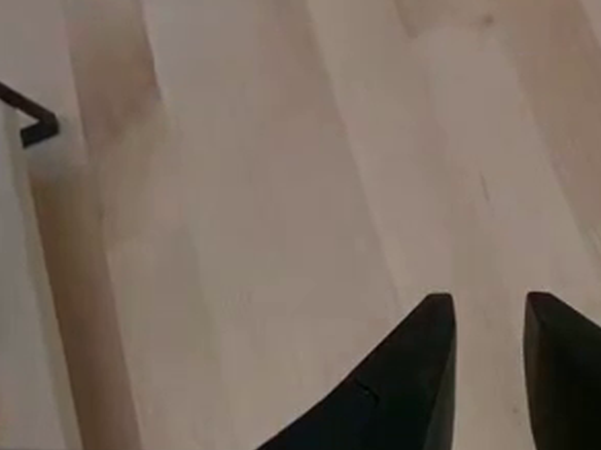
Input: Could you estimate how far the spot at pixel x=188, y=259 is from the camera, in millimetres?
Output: 358
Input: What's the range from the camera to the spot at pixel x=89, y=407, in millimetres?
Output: 353
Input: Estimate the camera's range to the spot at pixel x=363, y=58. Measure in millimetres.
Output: 359
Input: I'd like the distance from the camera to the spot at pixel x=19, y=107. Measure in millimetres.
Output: 371
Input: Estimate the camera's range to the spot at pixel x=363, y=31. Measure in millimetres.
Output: 362
